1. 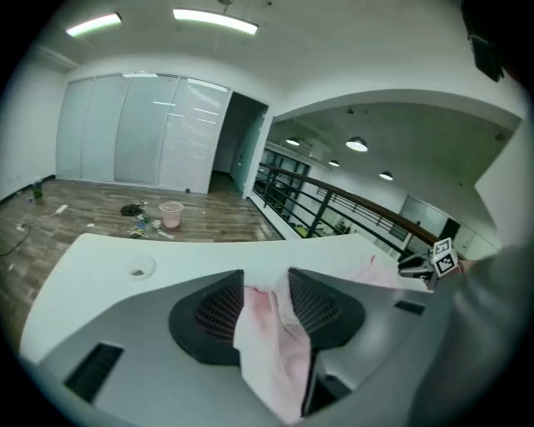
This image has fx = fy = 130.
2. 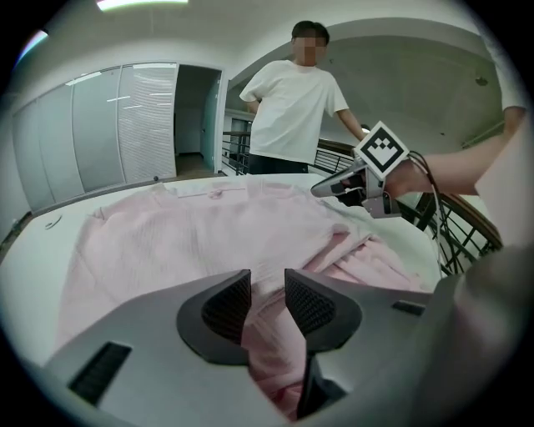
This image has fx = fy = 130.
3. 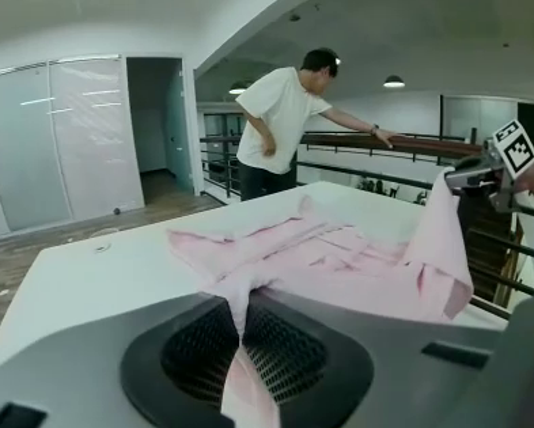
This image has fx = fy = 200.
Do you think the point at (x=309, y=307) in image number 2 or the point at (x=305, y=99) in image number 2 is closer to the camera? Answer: The nearer one is the point at (x=309, y=307) in image number 2.
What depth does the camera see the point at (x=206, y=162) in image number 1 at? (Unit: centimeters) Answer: Estimated at 247.6 centimetres.
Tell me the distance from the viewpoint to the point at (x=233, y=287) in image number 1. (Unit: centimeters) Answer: 7.5 centimetres, roughly.
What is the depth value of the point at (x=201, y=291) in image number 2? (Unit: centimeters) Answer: I'd say 6.7 centimetres.
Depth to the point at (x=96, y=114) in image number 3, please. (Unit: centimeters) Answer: 200.3 centimetres, roughly.
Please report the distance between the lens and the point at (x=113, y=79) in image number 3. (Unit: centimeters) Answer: 196.5 centimetres from the camera.
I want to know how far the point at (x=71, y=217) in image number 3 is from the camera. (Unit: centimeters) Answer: 215.9 centimetres from the camera.
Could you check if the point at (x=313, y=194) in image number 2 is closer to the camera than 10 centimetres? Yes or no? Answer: No.
